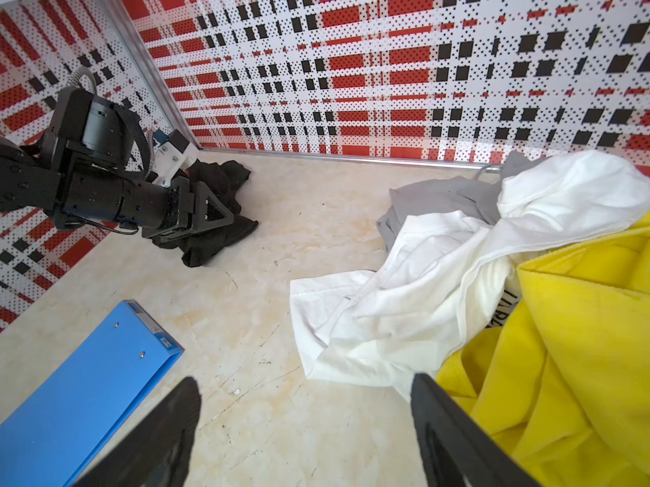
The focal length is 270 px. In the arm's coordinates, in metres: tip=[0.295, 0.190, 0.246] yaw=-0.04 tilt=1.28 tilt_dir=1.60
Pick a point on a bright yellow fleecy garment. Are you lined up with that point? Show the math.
Bright yellow fleecy garment: at (573, 384)
Where the gripper would land if it went straight down: (362, 485)
Error right in the image ≈ 0.150 m
Error up in the image ≈ 0.031 m
Image right, in the arm's axes = (cos(yaw), sin(yaw)) = (cos(-0.04), sin(-0.04)) = (0.999, -0.040)
Image up, in the arm's axes = (-sin(yaw), cos(yaw)) = (0.040, 0.999)
Move = error right × image right + error up × image up = 0.150 × (0.999, -0.040) + 0.031 × (0.040, 0.999) = (0.151, 0.025) m
Target = tip + move = (0.295, 0.190) + (0.151, 0.025) = (0.446, 0.215) m
Distance to move = √(0.151² + 0.025²) = 0.153 m
Lined up (within 0.02 m)? 0.153 ≥ 0.02, so no
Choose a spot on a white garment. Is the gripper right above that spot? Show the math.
White garment: at (381, 325)
Where the gripper would land if it went straight down: (362, 485)
Error right in the image ≈ 0.040 m
Error up in the image ≈ 0.101 m
Image right, in the arm's axes = (cos(yaw), sin(yaw)) = (cos(-0.04), sin(-0.04)) = (0.999, -0.040)
Image up, in the arm's axes = (-sin(yaw), cos(yaw)) = (0.040, 0.999)
Move = error right × image right + error up × image up = 0.040 × (0.999, -0.040) + 0.101 × (0.040, 0.999) = (0.044, 0.099) m
Target = tip + move = (0.295, 0.190) + (0.044, 0.099) = (0.339, 0.289) m
Distance to move = √(0.044² + 0.099²) = 0.108 m
Lined up (within 0.02 m)? 0.108 ≥ 0.02, so no
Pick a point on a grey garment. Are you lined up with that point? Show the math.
Grey garment: at (459, 193)
Where the gripper would land if it went straight down: (362, 485)
Error right in the image ≈ 0.207 m
Error up in the image ≈ 0.327 m
Image right, in the arm's axes = (cos(yaw), sin(yaw)) = (cos(-0.04), sin(-0.04)) = (0.999, -0.040)
Image up, in the arm's axes = (-sin(yaw), cos(yaw)) = (0.040, 0.999)
Move = error right × image right + error up × image up = 0.207 × (0.999, -0.040) + 0.327 × (0.040, 0.999) = (0.220, 0.318) m
Target = tip + move = (0.295, 0.190) + (0.220, 0.318) = (0.515, 0.508) m
Distance to move = √(0.220² + 0.318²) = 0.387 m
Lined up (within 0.02 m)? 0.387 ≥ 0.02, so no
